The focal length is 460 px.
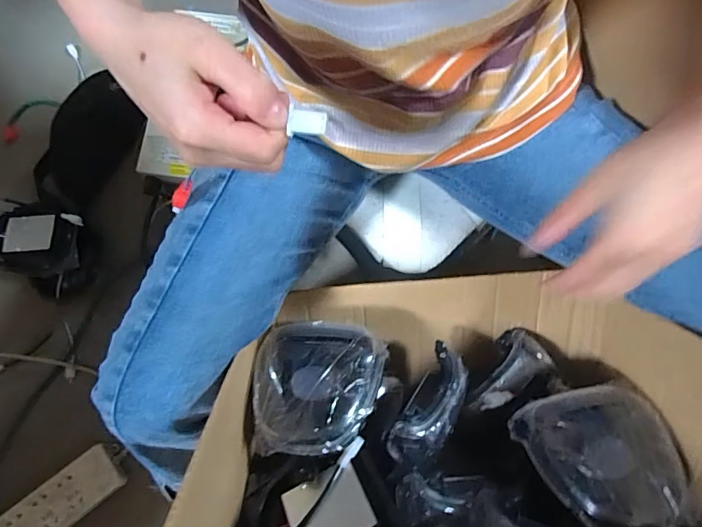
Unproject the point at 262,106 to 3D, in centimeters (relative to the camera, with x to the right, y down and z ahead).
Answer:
(-4.3, -7.6, 22.1)

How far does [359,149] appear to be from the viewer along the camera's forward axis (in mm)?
422

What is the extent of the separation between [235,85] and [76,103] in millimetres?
729

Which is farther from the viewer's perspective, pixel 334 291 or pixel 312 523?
pixel 334 291

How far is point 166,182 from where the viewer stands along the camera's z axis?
29.22 inches

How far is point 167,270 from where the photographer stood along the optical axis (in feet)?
1.25

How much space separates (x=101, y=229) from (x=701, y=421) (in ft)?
2.87

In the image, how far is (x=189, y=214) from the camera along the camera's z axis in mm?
402

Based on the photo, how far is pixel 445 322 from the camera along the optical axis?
21.16 inches

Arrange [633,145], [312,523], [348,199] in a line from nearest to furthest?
[633,145] → [312,523] → [348,199]

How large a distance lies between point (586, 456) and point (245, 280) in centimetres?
33.8

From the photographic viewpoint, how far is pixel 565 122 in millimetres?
420

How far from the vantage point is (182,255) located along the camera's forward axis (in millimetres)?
383

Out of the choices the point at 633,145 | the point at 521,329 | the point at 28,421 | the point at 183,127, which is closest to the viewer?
the point at 183,127

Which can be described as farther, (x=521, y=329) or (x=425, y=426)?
(x=521, y=329)

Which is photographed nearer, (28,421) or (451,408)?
(451,408)

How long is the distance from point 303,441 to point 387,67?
315 mm

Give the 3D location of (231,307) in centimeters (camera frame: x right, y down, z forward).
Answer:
(-10.1, 3.8, 38.9)

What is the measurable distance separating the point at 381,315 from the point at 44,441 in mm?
632

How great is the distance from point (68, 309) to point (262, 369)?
19.98 inches

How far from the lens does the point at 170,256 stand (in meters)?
0.39

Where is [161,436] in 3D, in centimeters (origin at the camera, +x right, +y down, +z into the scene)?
(-15.5, 14.1, 37.4)

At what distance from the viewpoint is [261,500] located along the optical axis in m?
0.44
